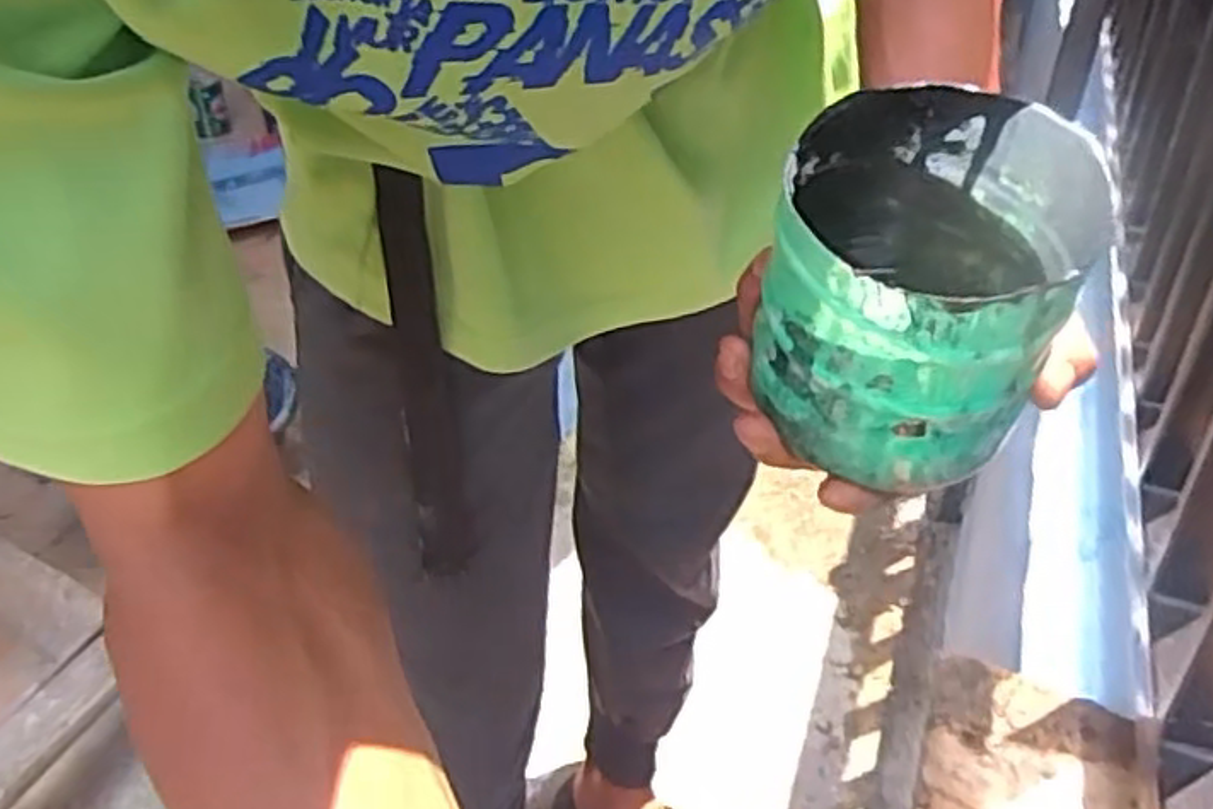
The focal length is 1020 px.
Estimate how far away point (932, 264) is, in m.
0.31
